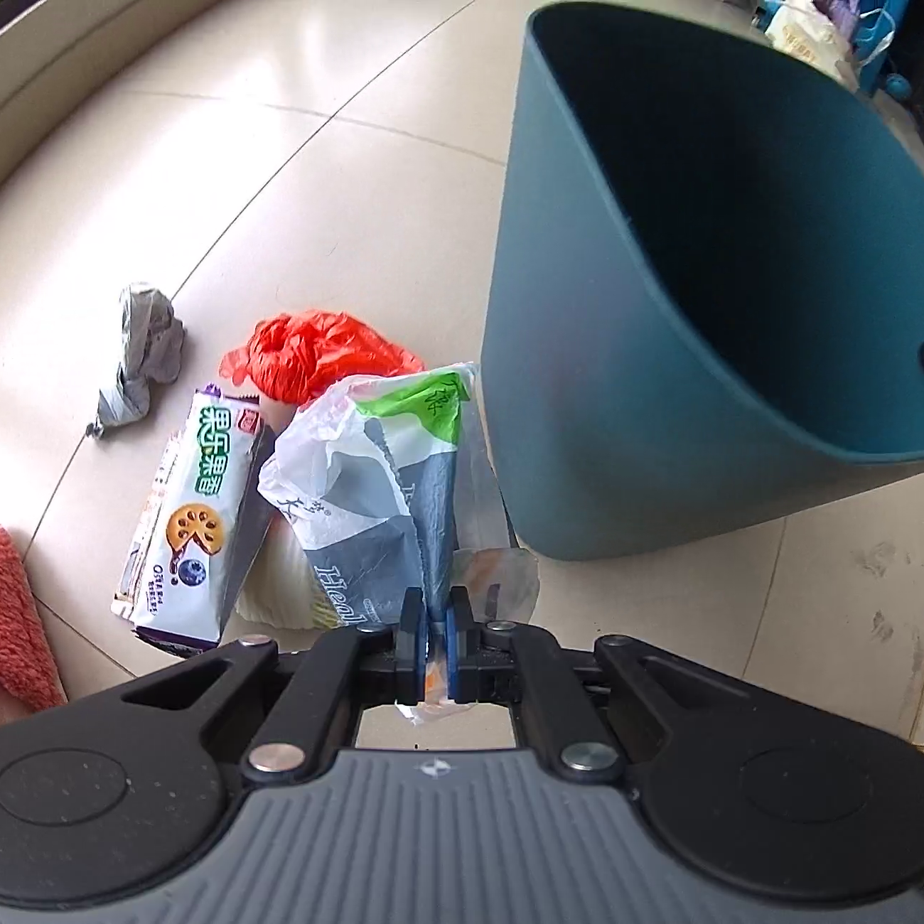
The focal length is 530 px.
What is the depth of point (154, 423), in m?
0.40
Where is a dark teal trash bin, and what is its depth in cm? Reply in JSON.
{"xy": [638, 271], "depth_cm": 11.0}
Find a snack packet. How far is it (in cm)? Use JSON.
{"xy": [208, 531], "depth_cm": 30.8}
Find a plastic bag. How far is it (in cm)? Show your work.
Position in the image: (295, 354)
Edges: (225, 378), (379, 334)
Size in pixels = √((379 - 225)² + (378 - 334)²) = 160 px
Physical size ≈ 12.0 cm
Depth = focal length × physical size / size in pixels = 530 × 12.0 / 160 = 39.8 cm
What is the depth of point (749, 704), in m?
0.07
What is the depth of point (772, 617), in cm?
37.3
